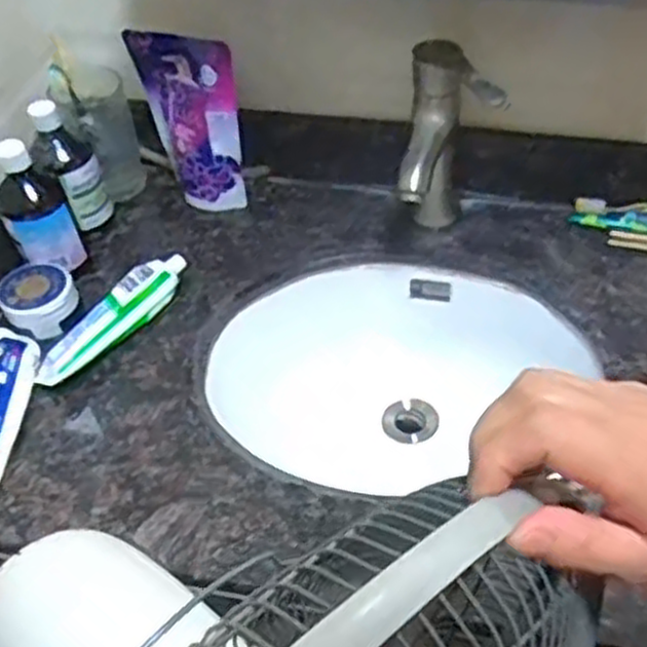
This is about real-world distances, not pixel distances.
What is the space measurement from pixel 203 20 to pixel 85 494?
1.653 feet

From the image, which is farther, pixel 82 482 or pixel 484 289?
pixel 484 289

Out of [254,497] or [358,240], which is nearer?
[254,497]

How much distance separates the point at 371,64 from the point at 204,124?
0.185 metres

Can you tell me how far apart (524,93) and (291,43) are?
0.248m

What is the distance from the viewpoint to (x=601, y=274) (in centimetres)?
81.9

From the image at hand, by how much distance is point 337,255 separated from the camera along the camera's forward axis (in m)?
0.887

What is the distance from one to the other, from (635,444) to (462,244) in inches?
24.47

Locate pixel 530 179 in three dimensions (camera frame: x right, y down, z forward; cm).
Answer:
(23.6, -16.3, 90.5)

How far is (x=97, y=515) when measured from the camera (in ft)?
2.165

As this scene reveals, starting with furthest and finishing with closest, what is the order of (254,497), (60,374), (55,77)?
(55,77), (60,374), (254,497)

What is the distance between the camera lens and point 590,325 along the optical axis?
771 mm

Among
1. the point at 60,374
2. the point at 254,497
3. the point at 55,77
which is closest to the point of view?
the point at 254,497

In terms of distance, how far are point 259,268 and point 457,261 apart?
0.707 ft

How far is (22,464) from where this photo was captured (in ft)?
2.298

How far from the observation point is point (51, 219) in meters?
0.828

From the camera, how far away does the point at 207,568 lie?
615mm

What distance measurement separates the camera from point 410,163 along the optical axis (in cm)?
74.7

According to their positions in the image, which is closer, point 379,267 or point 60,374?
point 60,374

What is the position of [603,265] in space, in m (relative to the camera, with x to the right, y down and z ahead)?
(0.297, -0.061, 0.831)

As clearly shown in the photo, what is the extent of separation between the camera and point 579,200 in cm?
90.1

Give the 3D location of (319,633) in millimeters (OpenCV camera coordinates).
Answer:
(-1, 88, 223)

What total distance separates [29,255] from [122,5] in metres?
0.282
